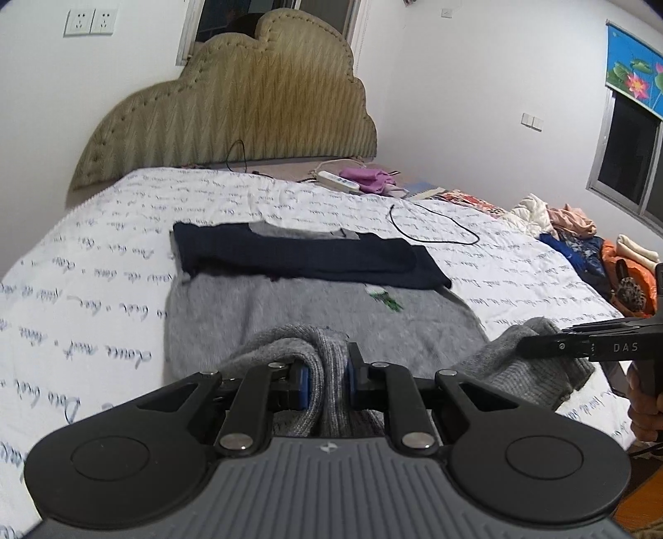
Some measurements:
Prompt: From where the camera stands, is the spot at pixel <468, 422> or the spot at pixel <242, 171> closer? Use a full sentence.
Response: Of the spot at pixel <242, 171> and the spot at pixel <468, 422>, the one nearer the lens is the spot at pixel <468, 422>.

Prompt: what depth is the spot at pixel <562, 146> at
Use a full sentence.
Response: Measured from the camera, the spot at pixel <562, 146> is 165 cm away.

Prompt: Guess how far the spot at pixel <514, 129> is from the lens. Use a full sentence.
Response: Measured from the camera, the spot at pixel <514, 129> is 180 cm away.

